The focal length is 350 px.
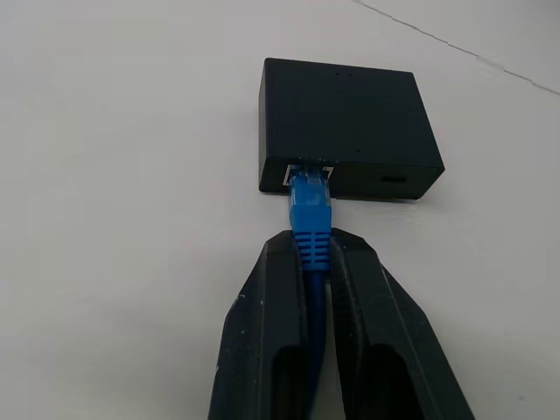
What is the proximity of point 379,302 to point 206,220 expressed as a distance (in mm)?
58

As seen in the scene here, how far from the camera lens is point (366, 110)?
0.107 metres

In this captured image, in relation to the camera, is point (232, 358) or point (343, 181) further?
point (343, 181)

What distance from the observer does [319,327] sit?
0.084 meters

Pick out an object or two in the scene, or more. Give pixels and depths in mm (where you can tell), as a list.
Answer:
- blue ethernet cable (312, 232)
- small black box (344, 123): 103 mm

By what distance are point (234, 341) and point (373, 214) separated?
6.7 cm

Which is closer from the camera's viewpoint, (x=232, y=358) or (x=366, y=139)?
(x=232, y=358)

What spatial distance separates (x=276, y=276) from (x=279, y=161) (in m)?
0.038

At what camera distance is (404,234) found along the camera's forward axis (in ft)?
0.359

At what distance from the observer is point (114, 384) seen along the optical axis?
0.078 m

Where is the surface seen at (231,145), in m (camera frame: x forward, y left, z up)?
(0.121, 0.015, 0.022)

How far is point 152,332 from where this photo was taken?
8.5 centimetres

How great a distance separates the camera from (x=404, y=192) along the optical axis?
11.1cm

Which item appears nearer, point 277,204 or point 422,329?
point 422,329

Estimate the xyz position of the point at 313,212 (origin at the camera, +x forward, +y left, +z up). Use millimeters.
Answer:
(88, -10, -1)

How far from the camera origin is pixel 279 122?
102mm

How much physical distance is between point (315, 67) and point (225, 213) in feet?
0.187

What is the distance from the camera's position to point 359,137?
10.2 cm
